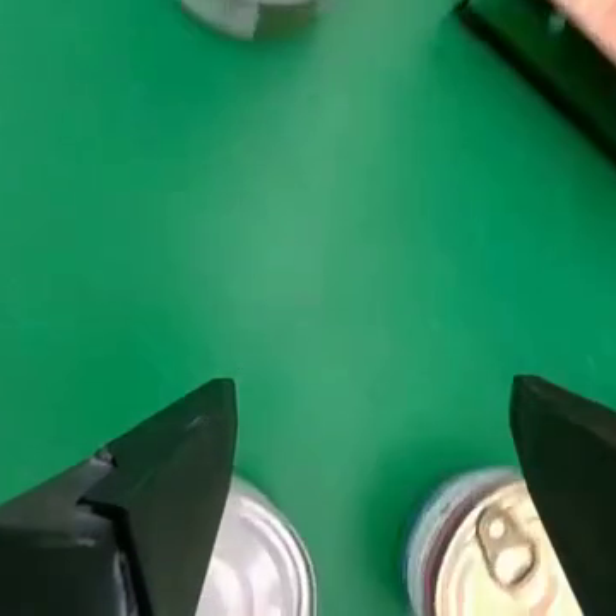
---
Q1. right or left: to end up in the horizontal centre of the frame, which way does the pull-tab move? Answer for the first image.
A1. Left.

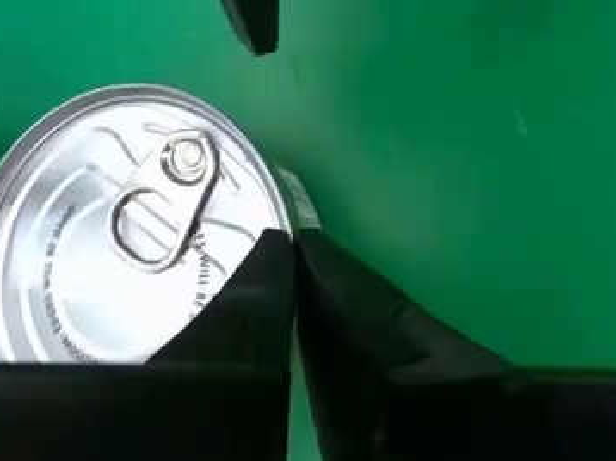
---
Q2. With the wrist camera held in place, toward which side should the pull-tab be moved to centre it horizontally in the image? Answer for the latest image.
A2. Right.

